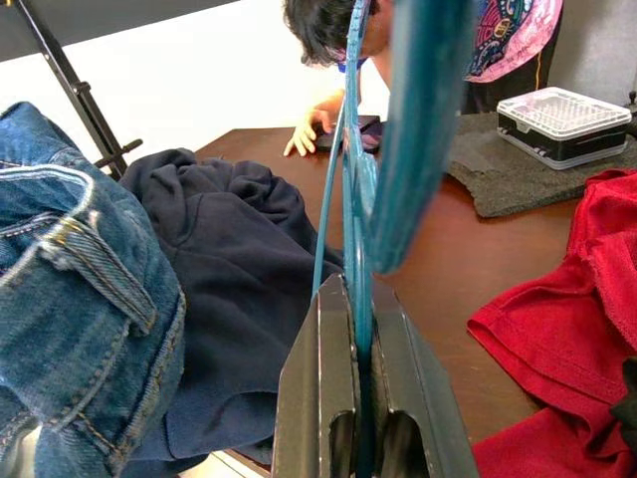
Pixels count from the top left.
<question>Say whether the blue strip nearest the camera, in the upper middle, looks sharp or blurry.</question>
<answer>Blurry</answer>
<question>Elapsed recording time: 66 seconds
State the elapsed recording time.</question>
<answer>66 seconds</answer>
<question>how far away is the point at [549, 127] from the camera in this shot</question>
<answer>45.1 cm</answer>
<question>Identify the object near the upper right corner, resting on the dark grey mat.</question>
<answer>It is a plastic case with a clear lid and a black lower part.</answer>
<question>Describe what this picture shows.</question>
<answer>A gripper with blue strips on it points at a brown table with denim, dark navy and red clothing on it, while a person leans over the far side.</answer>
